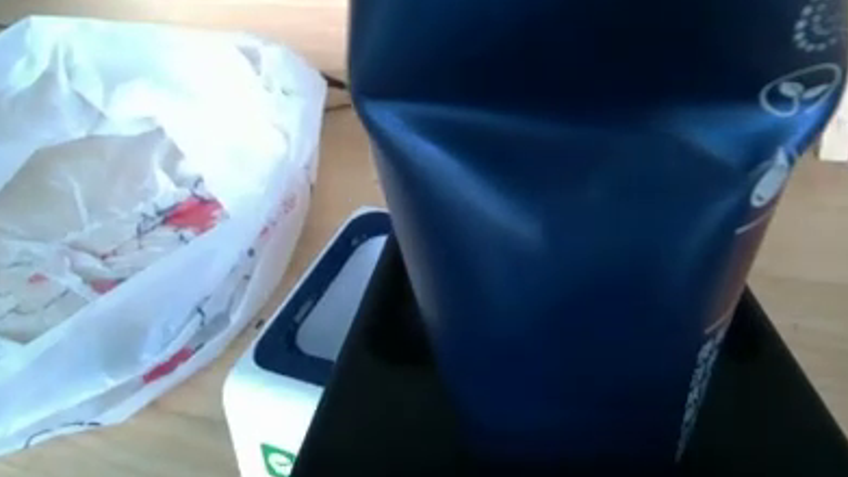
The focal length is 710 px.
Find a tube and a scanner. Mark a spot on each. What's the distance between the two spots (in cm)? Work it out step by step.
Tube: pixel (599, 111), depth ≈ 5.0 cm
Scanner: pixel (306, 361), depth ≈ 26.3 cm
Offset across the image ≈ 10.4 cm
Depth offset = 26.3 - 5.0 = 21.3 cm
Total distance = √(offset across the image² + depth offset²) = √(10.4² + 21.3²) = 23.7 cm
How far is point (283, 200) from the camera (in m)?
0.402
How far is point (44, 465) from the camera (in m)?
0.305
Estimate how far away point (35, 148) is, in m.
0.506
